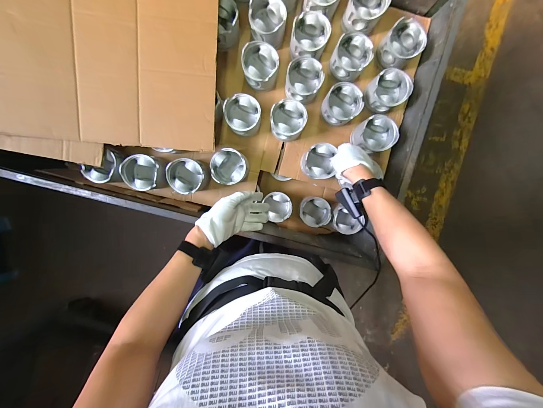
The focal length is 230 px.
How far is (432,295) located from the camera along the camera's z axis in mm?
286

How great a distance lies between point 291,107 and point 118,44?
44.2 cm

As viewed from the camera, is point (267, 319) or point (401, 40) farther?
point (401, 40)

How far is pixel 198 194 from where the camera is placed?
67.8 cm

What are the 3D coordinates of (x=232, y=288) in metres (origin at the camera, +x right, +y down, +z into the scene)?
(-0.064, 0.141, 0.382)

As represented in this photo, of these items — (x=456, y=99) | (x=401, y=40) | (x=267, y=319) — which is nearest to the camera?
(x=267, y=319)

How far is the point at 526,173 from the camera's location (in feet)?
4.371

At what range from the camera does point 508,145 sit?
1327mm

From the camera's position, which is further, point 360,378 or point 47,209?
point 47,209

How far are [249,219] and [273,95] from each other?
369 mm

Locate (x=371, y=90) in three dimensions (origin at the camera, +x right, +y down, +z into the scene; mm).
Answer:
(257, -290, 586)

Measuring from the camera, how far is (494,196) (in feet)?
4.772

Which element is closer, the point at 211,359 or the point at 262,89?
the point at 211,359

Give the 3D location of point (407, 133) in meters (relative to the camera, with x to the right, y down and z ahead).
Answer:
(0.364, -0.188, 0.609)

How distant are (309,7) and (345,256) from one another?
2.101ft

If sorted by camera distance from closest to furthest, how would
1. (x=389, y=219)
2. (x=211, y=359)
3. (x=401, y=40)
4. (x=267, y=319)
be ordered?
(x=211, y=359) → (x=267, y=319) → (x=389, y=219) → (x=401, y=40)

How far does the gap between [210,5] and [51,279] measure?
1.474 meters

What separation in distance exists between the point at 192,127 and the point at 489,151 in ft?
5.700

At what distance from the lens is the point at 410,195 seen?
49.57 inches

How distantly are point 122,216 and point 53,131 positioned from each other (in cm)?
105.2

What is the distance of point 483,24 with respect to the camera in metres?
1.139

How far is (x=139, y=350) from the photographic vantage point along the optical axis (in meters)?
0.310

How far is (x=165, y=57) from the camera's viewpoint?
1.718ft
